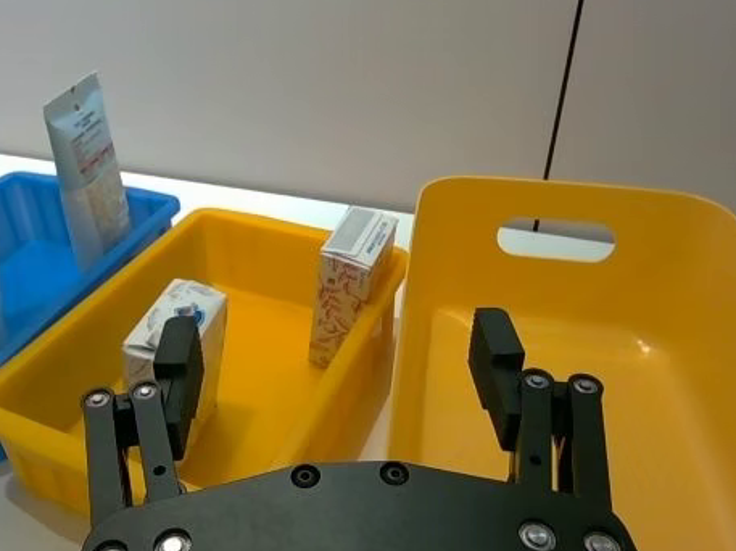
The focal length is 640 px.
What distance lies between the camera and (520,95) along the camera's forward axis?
51.4 centimetres

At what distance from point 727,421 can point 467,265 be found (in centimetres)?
18.3

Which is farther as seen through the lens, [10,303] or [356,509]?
[10,303]

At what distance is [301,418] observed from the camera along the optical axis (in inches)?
12.45

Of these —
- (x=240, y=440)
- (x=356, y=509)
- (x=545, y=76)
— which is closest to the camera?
(x=356, y=509)

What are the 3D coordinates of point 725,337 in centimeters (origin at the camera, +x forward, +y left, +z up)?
(39.1, -21.0, -3.6)

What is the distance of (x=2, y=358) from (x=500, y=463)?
0.293 metres

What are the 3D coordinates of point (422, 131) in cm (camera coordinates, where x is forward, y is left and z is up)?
(55.2, -4.7, 12.5)

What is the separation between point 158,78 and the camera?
0.580 metres

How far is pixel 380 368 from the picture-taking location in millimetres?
430

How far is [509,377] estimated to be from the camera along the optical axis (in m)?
0.165

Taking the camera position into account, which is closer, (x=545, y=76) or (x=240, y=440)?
(x=240, y=440)

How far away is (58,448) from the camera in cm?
29.7

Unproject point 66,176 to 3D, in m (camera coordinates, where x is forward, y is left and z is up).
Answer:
(0.389, 0.193, 0.064)

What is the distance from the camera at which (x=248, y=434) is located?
0.387 metres

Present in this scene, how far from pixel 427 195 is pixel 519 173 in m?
0.163

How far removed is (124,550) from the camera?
0.110 metres

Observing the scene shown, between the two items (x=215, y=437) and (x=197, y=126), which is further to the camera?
(x=197, y=126)

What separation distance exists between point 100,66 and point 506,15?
0.378 m

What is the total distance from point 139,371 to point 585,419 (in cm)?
22.8

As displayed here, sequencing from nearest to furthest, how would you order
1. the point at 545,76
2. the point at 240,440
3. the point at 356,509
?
1. the point at 356,509
2. the point at 240,440
3. the point at 545,76

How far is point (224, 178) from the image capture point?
2.079 feet

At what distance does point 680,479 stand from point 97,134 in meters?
0.412
